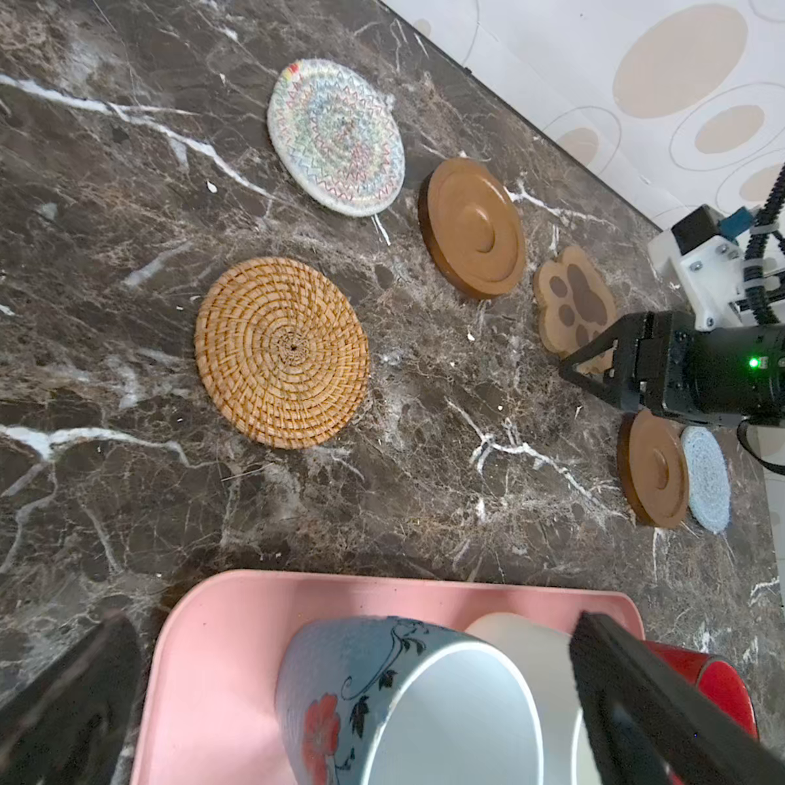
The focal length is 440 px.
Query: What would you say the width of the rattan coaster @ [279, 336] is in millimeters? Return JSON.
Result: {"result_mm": 103}
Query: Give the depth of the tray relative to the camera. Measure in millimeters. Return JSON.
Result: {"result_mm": 201}
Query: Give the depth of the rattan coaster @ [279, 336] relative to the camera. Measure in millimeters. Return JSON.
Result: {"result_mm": 254}
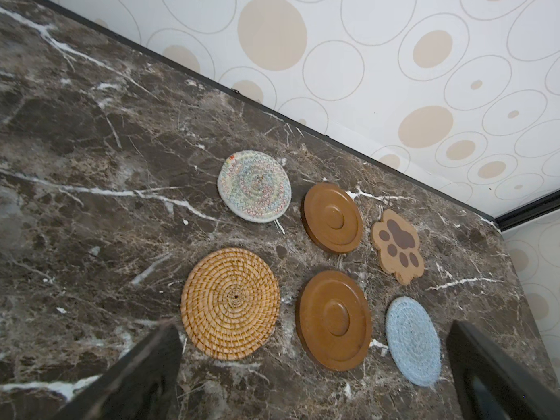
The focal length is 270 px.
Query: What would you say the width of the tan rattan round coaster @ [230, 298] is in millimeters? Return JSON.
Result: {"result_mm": 105}
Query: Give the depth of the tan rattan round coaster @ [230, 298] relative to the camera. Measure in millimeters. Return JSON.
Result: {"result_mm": 293}
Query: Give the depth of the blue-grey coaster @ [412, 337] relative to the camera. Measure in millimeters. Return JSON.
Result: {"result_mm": 396}
